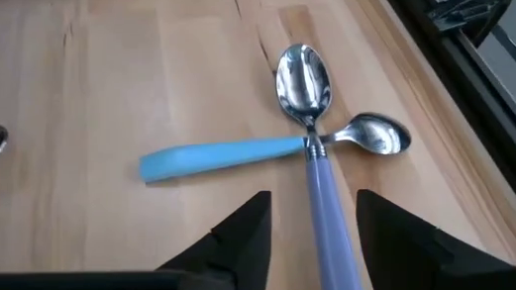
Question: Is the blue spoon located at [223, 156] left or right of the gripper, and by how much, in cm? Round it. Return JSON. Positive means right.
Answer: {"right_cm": -4}

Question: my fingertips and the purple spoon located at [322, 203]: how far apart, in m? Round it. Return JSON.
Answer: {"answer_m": 0.05}

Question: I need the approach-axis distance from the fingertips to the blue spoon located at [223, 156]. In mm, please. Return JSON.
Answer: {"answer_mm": 60}

